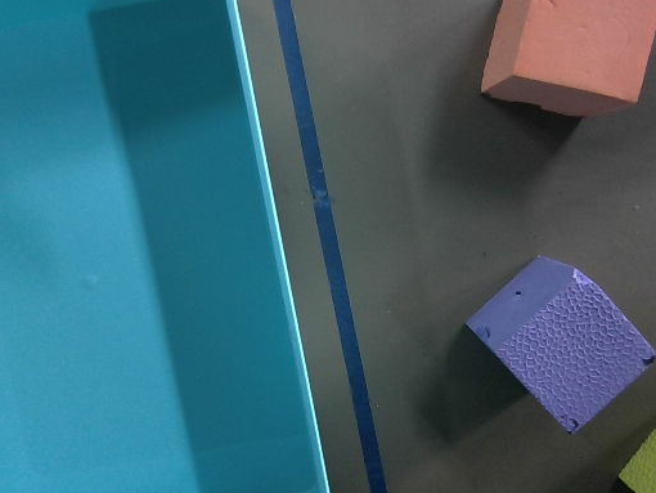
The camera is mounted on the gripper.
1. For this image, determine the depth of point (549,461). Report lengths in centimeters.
37.2 cm
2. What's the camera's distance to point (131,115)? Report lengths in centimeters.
33.9 cm
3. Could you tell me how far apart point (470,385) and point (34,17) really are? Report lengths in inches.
13.0 in
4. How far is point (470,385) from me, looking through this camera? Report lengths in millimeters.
365 mm
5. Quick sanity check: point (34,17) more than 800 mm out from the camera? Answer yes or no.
No
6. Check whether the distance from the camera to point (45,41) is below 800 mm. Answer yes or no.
Yes
